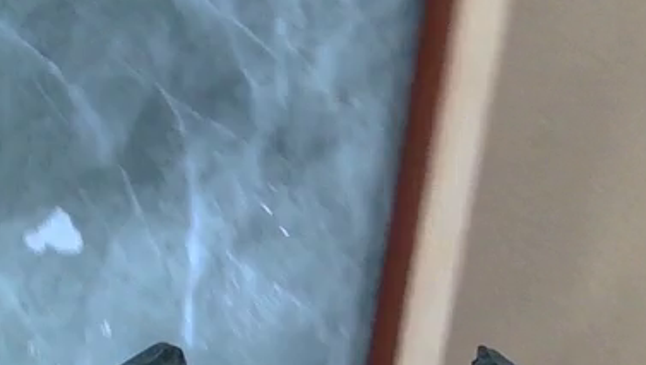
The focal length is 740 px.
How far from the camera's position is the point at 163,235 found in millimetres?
192

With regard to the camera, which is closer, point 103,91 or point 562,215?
point 103,91

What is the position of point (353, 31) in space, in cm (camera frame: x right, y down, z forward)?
(0.8, -3.8, 19.8)

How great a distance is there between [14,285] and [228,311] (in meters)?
0.054

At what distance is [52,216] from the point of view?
0.594 ft

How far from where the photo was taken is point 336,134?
0.202 meters

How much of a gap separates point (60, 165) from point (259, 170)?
0.049m

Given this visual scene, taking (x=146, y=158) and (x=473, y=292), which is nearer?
(x=146, y=158)

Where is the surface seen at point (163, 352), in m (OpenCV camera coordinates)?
(-0.029, 0.031, 0.135)

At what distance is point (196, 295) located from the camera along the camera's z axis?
0.648ft

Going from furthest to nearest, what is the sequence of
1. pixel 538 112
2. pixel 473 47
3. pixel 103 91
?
pixel 538 112
pixel 473 47
pixel 103 91

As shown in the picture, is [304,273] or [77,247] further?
[304,273]

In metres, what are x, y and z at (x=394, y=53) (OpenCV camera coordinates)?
(0.020, -0.034, 0.203)

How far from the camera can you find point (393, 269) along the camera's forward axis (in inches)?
8.31

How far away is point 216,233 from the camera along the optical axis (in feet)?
0.644

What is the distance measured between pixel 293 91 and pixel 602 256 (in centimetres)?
12.0

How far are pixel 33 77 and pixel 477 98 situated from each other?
4.38 inches

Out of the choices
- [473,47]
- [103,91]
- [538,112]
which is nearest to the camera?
[103,91]

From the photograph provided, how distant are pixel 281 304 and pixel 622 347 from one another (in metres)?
0.129

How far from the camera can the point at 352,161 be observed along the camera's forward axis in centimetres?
20.6

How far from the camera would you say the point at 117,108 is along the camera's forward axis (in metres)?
0.181

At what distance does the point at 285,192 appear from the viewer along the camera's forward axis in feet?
0.657

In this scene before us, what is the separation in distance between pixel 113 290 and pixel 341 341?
0.068 meters
